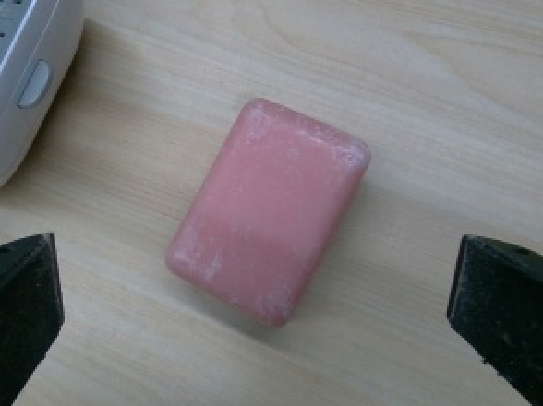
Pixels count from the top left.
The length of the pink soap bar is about 0.07 metres.
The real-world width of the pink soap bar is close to 0.05 metres.
